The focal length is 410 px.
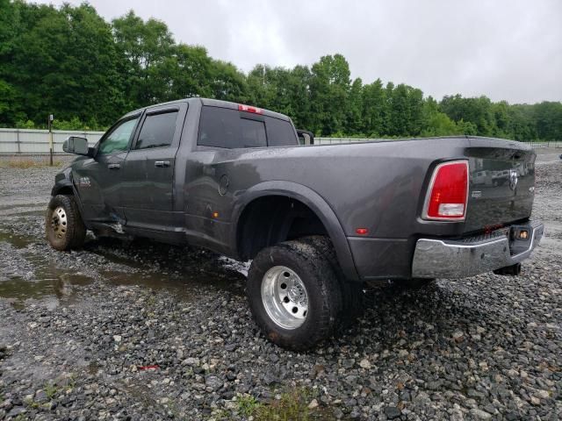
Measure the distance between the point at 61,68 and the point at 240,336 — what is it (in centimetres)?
4523

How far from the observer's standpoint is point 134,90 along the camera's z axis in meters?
47.3

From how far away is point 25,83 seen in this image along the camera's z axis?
3891cm

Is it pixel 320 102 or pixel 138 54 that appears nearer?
pixel 138 54

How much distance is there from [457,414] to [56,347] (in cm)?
266

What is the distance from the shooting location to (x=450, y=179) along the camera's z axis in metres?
2.37

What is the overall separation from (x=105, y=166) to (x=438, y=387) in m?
4.17

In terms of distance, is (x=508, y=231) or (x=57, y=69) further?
(x=57, y=69)

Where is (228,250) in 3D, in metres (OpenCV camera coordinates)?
(-0.44, 0.34, 3.45)

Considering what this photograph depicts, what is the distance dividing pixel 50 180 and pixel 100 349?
14754mm

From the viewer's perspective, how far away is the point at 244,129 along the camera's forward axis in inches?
172

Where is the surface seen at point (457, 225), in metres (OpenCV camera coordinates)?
(1.04, 0.09, 2.42)

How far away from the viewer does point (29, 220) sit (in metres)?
7.91

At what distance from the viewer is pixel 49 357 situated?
9.18 ft

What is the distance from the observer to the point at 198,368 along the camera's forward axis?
2.70 m

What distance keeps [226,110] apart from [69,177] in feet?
8.86

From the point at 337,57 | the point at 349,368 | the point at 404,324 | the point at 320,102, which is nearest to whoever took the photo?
the point at 349,368

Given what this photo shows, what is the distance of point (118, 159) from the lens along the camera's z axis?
468 cm

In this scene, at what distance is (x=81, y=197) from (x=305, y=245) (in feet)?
12.0

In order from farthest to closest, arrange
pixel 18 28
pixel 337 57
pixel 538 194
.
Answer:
pixel 337 57
pixel 18 28
pixel 538 194

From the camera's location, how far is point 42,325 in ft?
10.8

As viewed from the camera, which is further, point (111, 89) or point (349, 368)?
point (111, 89)

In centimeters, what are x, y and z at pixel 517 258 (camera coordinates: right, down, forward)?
(162, 33, 280)
